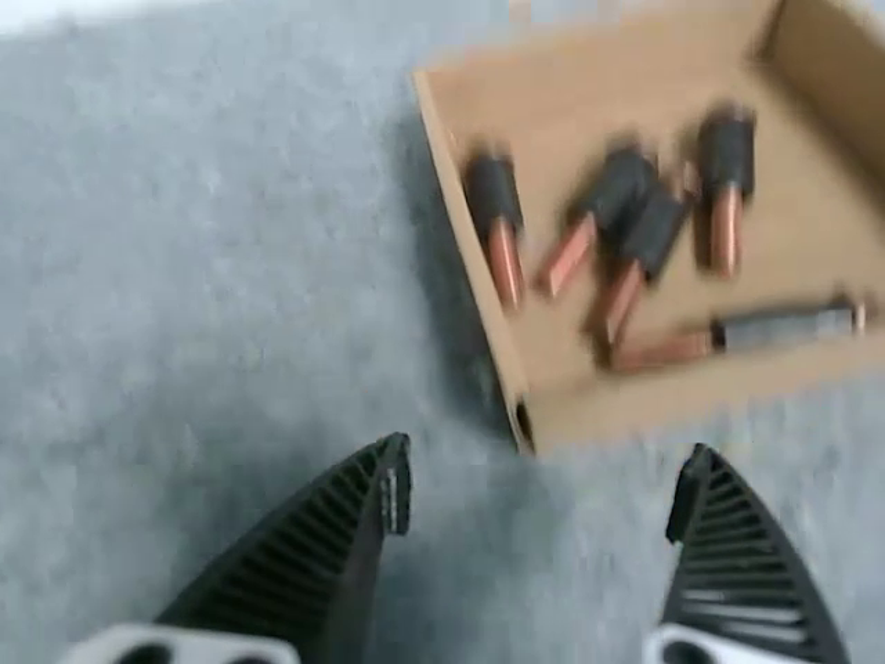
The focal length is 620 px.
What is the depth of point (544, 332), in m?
0.204
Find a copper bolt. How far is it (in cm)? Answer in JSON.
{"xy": [563, 262], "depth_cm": 21.1}
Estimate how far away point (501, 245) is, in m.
0.213
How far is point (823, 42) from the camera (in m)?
0.229
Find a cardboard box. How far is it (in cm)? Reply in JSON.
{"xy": [804, 61], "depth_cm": 24.2}
